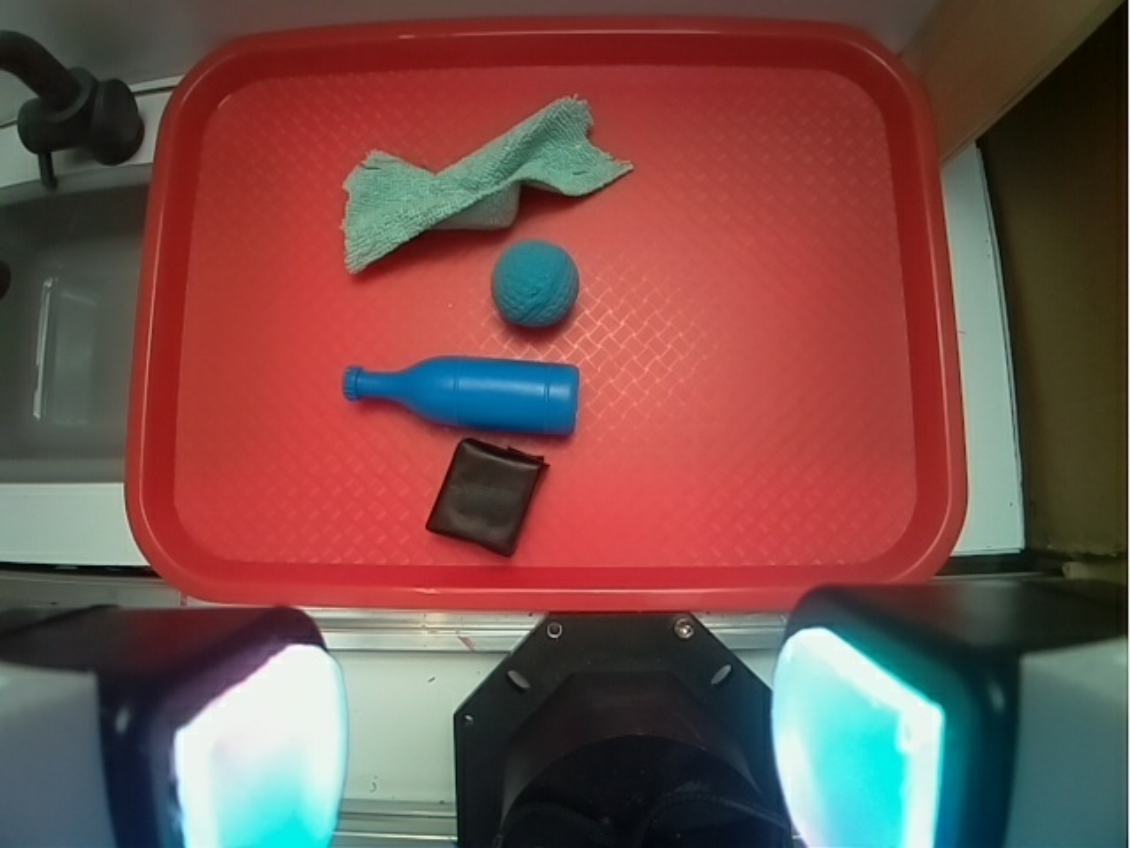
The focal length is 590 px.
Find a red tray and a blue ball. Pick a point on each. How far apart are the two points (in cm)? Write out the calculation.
Red tray: at (917, 267), depth ≈ 28.4 cm
Blue ball: at (532, 285), depth ≈ 25.9 cm
Gap across the image ≈ 19.6 cm
Depth gap = 28.4 − 25.9 = 2.5 cm
Distance = √(gap across the image² + depth gap²) = √(19.6² + 2.5²) = 19.8 cm
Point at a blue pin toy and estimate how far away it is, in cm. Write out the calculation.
Pixel: (468, 393)
Opposite edges: (345, 382), (577, 402)
Apparent size = √((577 − 345)² + (402 − 382)²) = 233 px
Actual size ≈ 10.9 cm
Depth = focal length × actual size / apparent size = 590 × 10.9 / 233 = 27.6 cm
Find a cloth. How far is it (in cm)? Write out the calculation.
Pixel: (465, 195)
Opposite edges: (345, 218), (591, 143)
Apparent size = √((591 − 345)² + (218 − 143)²) = 257 px
Actual size ≈ 13.2 cm
Depth = focal length × actual size / apparent size = 590 × 13.2 / 257 = 30.3 cm
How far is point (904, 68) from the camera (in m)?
0.292
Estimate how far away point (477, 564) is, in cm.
28.6
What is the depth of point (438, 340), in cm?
29.6
